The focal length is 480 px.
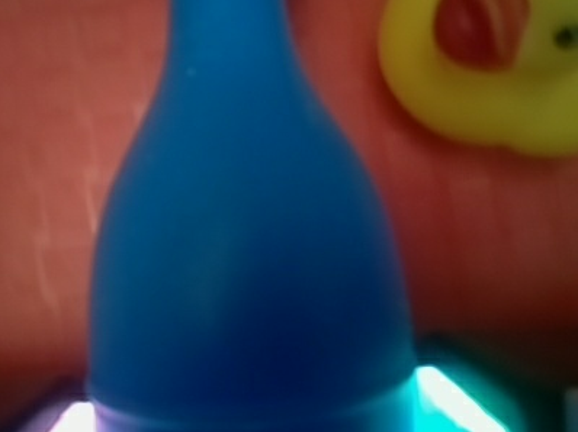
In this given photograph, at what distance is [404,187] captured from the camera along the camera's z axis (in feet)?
0.235

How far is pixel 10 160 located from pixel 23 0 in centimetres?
2.5

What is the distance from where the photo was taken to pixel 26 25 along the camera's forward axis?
0.069 m

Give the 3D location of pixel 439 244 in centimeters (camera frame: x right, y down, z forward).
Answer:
(2.2, 0.4, 7.2)

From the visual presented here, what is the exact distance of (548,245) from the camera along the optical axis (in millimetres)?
73

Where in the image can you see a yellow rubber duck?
(517, 28)

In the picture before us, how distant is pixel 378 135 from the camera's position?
0.072m

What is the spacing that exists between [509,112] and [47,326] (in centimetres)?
7.0

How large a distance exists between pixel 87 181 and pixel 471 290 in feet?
0.194

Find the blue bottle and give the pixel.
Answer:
[250, 276]

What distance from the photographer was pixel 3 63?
6.9cm

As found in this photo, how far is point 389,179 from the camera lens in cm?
7.1

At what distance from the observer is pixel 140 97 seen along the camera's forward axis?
0.231ft

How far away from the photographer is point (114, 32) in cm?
7.0

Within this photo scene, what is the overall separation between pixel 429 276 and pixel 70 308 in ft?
0.175

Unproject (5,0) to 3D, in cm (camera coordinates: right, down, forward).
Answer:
(-4.3, -3.3, 6.9)
